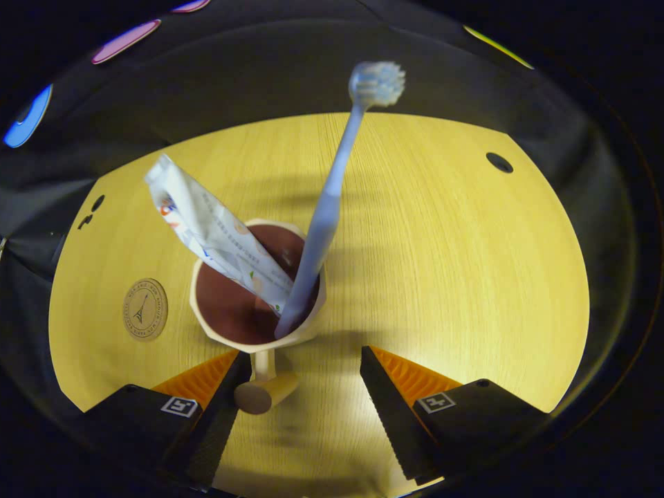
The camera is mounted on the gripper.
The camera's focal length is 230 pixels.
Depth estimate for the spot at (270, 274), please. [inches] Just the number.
4.4

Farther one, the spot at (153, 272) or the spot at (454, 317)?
spot at (153, 272)

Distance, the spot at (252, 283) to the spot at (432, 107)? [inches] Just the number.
16.5

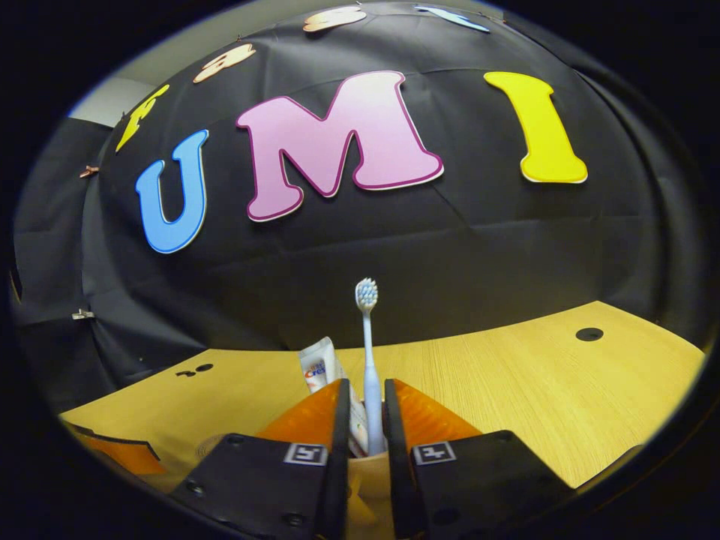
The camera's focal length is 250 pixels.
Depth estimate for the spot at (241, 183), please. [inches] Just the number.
15.6

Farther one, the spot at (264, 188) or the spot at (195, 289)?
spot at (195, 289)

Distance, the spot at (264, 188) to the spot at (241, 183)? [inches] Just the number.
2.3

